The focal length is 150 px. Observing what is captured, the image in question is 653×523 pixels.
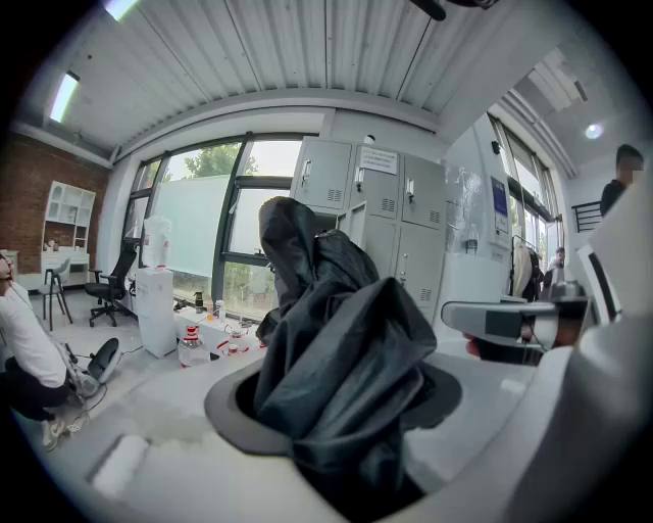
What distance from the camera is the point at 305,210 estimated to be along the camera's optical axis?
0.11 meters

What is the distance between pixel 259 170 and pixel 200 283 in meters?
1.44

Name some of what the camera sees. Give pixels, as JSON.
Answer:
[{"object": "umbrella", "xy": [333, 337]}]

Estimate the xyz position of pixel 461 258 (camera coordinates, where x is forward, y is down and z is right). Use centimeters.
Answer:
(69.6, -2.2, 73.3)

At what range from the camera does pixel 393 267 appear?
72.3cm

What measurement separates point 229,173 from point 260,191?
55.5 centimetres

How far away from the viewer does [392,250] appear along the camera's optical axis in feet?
2.37

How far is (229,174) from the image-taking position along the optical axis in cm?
145.7

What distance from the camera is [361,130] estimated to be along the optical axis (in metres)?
1.10

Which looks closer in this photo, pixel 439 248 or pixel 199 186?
pixel 439 248

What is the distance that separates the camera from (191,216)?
1.46 meters

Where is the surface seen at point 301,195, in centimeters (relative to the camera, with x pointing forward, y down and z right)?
(73.6, -34.1, -13.8)

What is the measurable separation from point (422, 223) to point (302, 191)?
2.105 ft

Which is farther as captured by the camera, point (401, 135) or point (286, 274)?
point (401, 135)

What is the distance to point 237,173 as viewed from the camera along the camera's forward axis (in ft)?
4.57

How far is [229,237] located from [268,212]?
168.4 cm

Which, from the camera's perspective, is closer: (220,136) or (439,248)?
(439,248)

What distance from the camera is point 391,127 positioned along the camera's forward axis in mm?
1095
